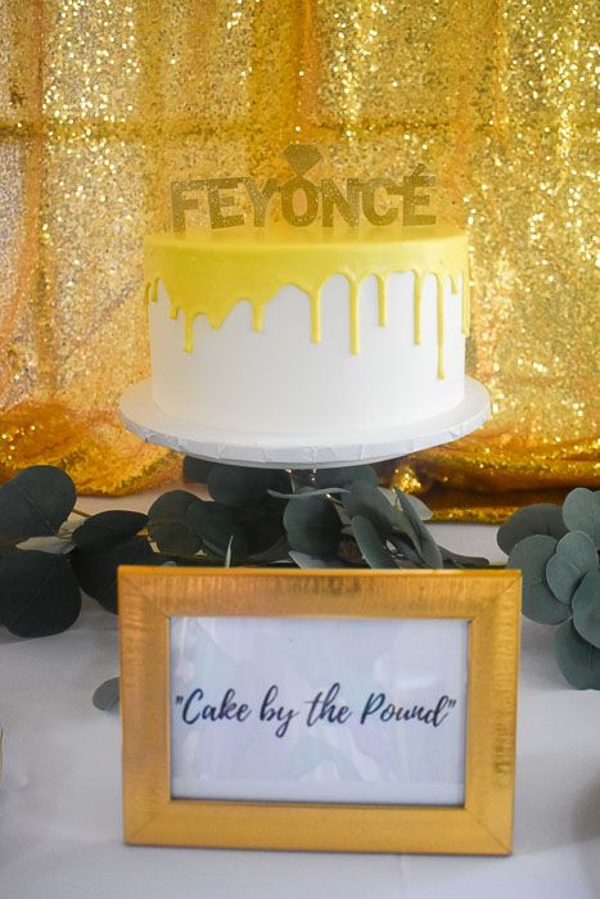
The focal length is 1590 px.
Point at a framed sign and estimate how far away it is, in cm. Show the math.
Pixel: (320, 709)
Edges: (123, 701), (513, 717)
Span in pixels = sqrt((513 - 123)^2 + (717 - 701)^2) = 390 px
Real span: about 21.8 cm
Distance = focal length * real span / span in pixels = 1590 * 21.8 / 390 = 88.9 cm
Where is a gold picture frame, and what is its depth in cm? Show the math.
Pixel: (323, 601)
Edges: (122, 698), (515, 713)
Span in pixels = sqrt((515 - 122)^2 + (713 - 698)^2) = 393 px
Real span: about 21.9 cm
Distance = focal length * real span / span in pixels = 1590 * 21.9 / 393 = 88.6 cm
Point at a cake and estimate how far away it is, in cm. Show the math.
Pixel: (308, 328)
Edges: (152, 333), (468, 325)
Span in pixels = sqrt((468 - 152)^2 + (333 - 325)^2) = 316 px
Real span: about 23.9 cm
Distance = focal length * real span / span in pixels = 1590 * 23.9 / 316 = 120.3 cm
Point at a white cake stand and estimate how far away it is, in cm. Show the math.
Pixel: (297, 445)
Edges: (132, 432), (487, 416)
Span in pixels = sqrt((487 - 132)^2 + (432 - 416)^2) = 355 px
Real span: about 26.4 cm
Distance = focal length * real span / span in pixels = 1590 * 26.4 / 355 = 118.2 cm
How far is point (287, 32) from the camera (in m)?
1.561
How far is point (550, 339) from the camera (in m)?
1.666
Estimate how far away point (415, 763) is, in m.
0.886
